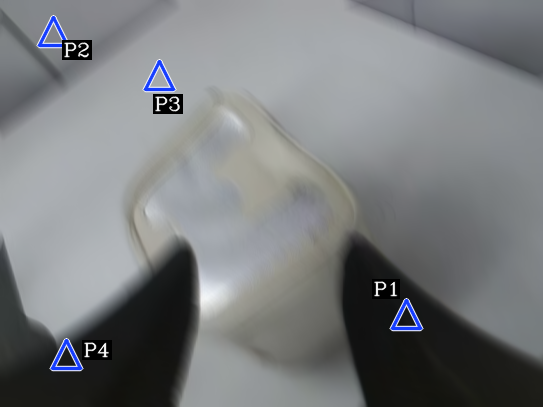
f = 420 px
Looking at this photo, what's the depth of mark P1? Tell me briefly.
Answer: Depth: 80 mm.
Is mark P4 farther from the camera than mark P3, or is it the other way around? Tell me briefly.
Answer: Probably mark P3.
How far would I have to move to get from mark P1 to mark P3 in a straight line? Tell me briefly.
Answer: Looks like 603 mm.
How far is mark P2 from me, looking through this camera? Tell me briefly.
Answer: Roughly 692 mm from the viewpoint.
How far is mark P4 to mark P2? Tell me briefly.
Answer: About 760 mm.
